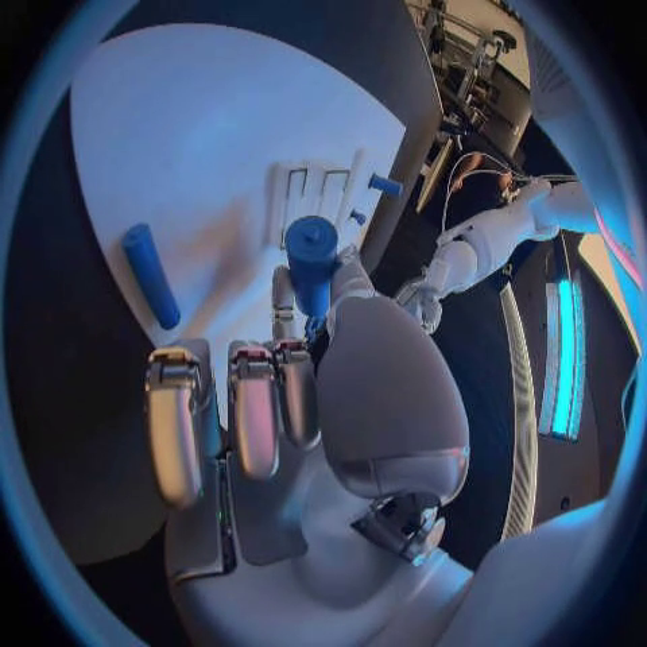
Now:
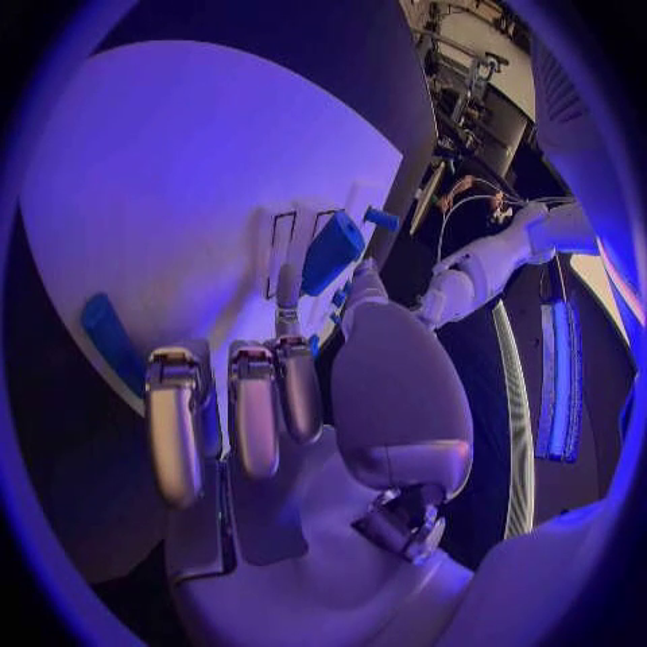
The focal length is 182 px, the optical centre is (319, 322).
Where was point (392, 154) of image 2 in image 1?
[396, 126]
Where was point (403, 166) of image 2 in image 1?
[407, 138]
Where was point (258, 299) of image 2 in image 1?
[272, 250]
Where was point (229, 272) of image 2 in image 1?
[248, 221]
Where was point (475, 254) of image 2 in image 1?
[478, 226]
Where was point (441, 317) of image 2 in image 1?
[444, 287]
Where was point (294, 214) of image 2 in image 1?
[305, 171]
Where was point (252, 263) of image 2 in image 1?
[268, 215]
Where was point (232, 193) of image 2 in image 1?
[253, 149]
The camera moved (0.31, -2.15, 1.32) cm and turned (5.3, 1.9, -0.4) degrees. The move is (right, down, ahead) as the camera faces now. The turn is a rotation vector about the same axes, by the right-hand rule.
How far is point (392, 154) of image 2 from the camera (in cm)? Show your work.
Match in image 1: (396, 126)
Lens distortion: too large to triangulate
Depth by eye: about 21.0 cm
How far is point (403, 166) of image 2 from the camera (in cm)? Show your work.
Match in image 1: (407, 138)
Lens distortion: too large to triangulate
Depth by eye: about 27.6 cm
